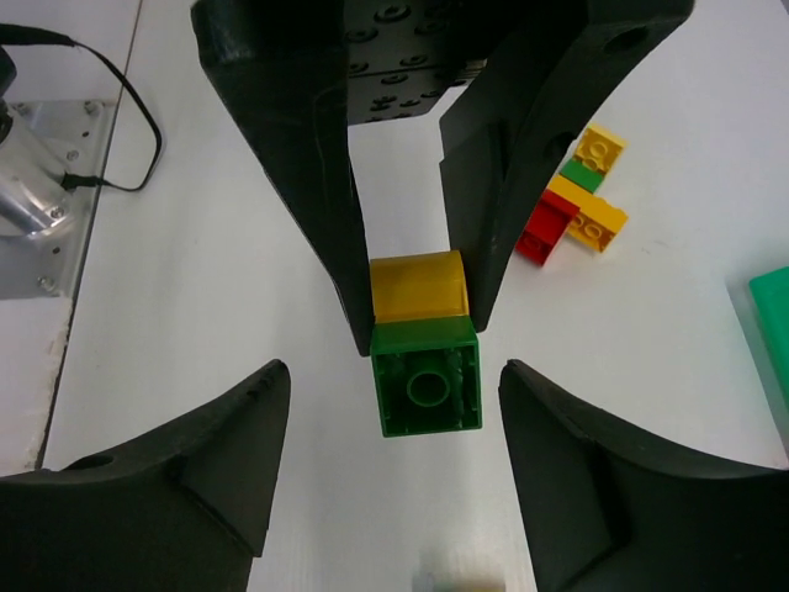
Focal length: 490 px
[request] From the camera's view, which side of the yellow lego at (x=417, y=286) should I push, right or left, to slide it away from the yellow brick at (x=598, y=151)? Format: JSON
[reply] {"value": "right"}
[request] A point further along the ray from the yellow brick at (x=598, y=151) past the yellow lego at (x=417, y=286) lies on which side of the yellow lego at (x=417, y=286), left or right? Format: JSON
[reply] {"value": "left"}
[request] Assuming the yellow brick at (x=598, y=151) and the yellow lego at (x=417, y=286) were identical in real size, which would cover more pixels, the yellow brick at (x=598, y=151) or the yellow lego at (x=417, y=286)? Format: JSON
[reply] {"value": "the yellow lego"}
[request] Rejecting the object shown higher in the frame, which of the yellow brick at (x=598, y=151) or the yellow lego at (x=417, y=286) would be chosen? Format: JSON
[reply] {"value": "the yellow lego"}
